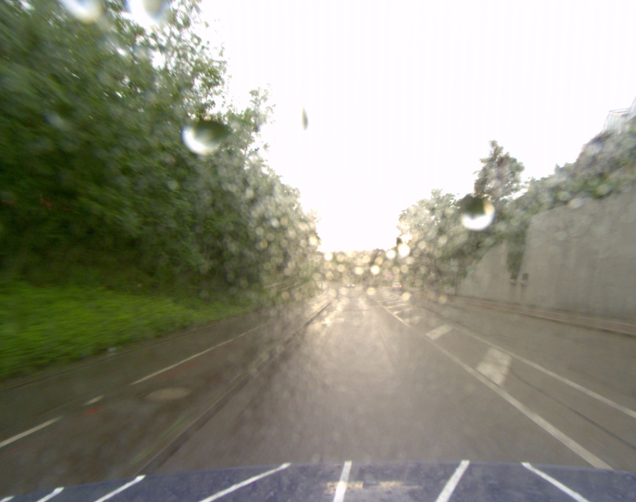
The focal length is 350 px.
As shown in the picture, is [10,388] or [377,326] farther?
[377,326]

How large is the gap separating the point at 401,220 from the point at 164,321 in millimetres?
46426

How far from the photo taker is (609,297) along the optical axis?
1216 centimetres

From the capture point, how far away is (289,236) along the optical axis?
31855 mm

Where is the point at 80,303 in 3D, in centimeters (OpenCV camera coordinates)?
(-550, 126, 857)

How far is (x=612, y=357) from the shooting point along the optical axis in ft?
26.6

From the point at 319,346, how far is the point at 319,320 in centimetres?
655

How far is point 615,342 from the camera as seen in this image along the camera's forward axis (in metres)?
9.71

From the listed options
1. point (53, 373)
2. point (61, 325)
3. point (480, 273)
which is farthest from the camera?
point (480, 273)

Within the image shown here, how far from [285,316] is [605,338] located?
1251 cm

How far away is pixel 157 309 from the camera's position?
9.90 meters

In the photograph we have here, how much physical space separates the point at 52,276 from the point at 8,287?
1.73 meters

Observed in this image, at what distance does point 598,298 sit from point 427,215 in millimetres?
41645

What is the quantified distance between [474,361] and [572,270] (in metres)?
11.3

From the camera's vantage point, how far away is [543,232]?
733 inches

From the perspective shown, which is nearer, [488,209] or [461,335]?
[461,335]

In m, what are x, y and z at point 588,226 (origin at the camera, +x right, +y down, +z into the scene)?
(11.96, -1.10, 14.43)

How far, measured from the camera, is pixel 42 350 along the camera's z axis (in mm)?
5624

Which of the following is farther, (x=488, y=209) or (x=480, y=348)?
(x=488, y=209)

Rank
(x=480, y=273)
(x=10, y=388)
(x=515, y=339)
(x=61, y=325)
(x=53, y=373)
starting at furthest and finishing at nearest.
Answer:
(x=480, y=273)
(x=515, y=339)
(x=61, y=325)
(x=53, y=373)
(x=10, y=388)

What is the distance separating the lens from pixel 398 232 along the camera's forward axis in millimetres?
52769

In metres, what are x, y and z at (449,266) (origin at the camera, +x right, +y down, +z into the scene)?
(14.87, 1.78, 37.60)

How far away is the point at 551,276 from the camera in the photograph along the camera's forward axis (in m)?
16.9
